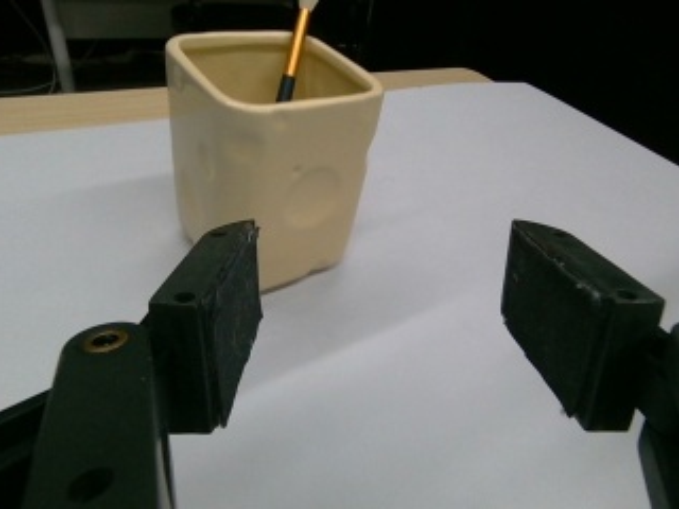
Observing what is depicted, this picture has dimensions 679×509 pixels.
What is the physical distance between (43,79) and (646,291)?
6.619 ft

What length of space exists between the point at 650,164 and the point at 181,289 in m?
0.55

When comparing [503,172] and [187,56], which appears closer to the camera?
[187,56]

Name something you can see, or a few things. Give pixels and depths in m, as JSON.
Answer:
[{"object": "cup", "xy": [268, 168], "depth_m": 0.189}]

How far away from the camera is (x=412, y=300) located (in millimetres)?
266

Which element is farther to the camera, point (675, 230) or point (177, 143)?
point (675, 230)

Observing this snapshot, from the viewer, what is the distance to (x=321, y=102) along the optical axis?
0.19 m

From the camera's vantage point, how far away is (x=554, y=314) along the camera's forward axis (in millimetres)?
86

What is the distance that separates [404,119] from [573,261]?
38.5cm

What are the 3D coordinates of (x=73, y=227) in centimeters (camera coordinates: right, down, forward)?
(-15.1, -1.5, 26.2)

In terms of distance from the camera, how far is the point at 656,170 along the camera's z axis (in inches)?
18.44

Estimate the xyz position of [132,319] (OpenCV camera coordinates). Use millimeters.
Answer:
(-99, 31, 222)

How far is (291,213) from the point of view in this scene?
0.21 meters

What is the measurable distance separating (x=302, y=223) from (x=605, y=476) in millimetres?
181

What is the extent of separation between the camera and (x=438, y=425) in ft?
0.68

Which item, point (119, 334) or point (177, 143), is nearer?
point (119, 334)

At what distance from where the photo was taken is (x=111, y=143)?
1.100ft

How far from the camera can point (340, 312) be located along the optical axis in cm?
24.9
